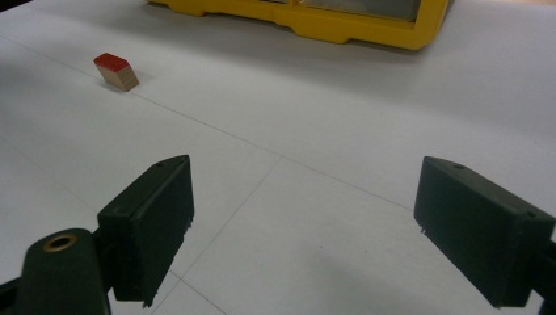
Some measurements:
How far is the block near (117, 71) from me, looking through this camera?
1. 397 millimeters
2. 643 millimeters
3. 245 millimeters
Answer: 3
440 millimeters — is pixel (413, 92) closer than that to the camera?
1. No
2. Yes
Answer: 2
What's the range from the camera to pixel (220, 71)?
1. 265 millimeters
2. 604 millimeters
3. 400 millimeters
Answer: 1
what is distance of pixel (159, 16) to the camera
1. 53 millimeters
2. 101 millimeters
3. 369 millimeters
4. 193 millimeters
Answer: 3
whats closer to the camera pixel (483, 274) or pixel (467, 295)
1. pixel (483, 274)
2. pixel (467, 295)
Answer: 1
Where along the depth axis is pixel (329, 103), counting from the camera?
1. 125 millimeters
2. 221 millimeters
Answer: 2
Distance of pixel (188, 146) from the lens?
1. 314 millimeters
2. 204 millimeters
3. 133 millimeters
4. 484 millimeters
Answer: 2
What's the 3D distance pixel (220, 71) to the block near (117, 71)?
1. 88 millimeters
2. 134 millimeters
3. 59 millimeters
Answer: 1
